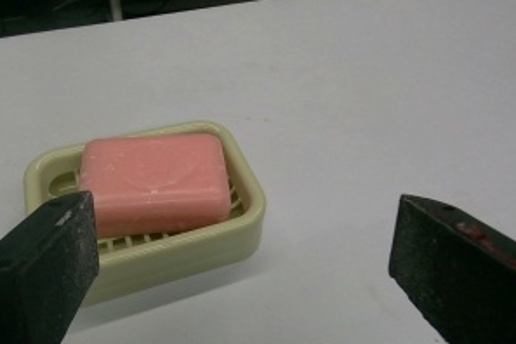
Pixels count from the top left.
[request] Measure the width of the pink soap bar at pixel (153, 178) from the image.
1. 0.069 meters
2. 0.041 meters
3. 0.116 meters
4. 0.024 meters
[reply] 1.
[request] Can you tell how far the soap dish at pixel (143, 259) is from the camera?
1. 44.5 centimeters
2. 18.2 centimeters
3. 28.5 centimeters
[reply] 2.
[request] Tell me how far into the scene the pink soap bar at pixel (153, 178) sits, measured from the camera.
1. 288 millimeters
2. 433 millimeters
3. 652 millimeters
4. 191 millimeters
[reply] 4.
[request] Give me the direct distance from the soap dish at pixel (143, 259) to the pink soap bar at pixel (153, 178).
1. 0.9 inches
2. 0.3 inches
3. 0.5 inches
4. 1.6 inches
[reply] 4.
